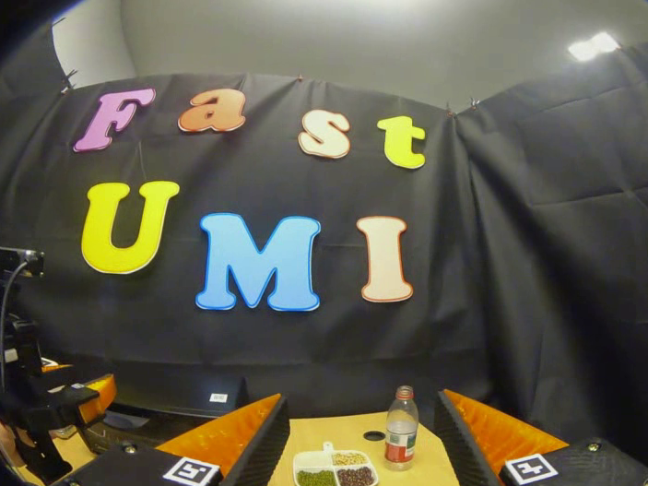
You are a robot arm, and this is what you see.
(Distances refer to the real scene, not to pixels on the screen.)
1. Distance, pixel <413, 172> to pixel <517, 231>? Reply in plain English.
I get 42.2 cm.
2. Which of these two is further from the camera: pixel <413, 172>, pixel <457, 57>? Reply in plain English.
Probably pixel <457, 57>.
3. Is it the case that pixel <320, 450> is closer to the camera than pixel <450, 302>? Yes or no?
yes
